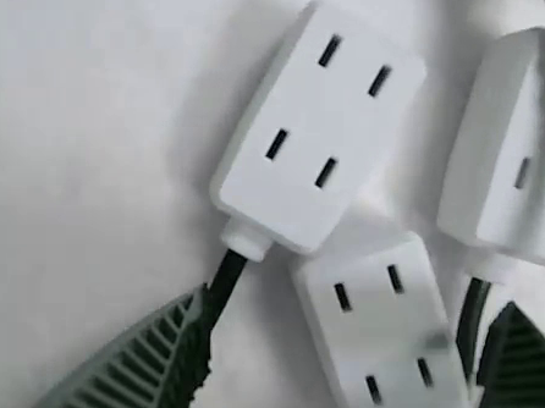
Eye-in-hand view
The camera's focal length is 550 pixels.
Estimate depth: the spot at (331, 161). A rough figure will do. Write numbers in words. Twelve centimetres
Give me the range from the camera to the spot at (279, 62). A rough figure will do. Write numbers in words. Eleven centimetres
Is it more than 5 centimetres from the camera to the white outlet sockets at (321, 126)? Yes
